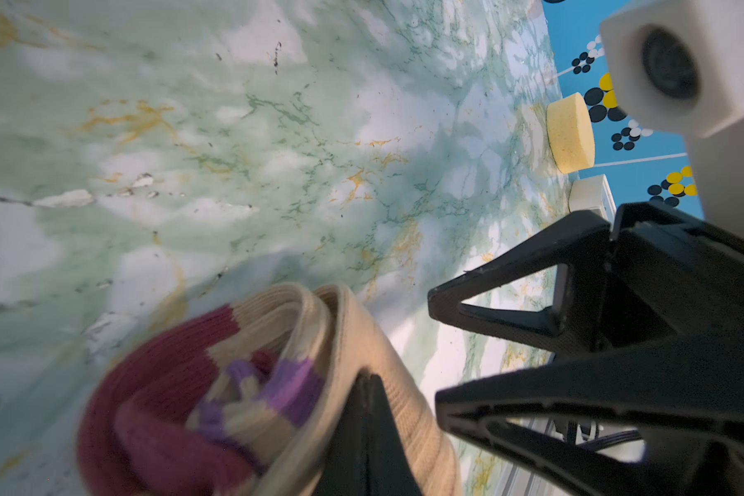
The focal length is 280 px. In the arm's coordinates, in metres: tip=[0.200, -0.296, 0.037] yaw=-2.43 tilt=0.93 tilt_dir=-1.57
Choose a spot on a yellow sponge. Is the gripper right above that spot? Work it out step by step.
Yellow sponge: pixel (571, 138)
Spot straight below the gripper: (314, 370)
Gap right in the picture ~ 0.377 m
Gap up in the picture ~ 0.214 m
Picture right, in the arm's axes = (cos(yaw), sin(yaw)) = (cos(-2.43), sin(-2.43)) = (-0.757, -0.653)
Picture up, in the arm's axes = (-sin(yaw), cos(yaw)) = (0.653, -0.757)
Move = gap right * picture right + gap up * picture up = 0.377 * (-0.757, -0.653) + 0.214 * (0.653, -0.757) = (-0.146, -0.408) m
Goal = tip + move = (0.200, -0.296) + (-0.146, -0.408) = (0.054, -0.704) m
Distance to move = sqrt((-0.146)**2 + (-0.408)**2) = 0.433 m
Lined up (within 0.02 m)? 0.433 >= 0.02, so no
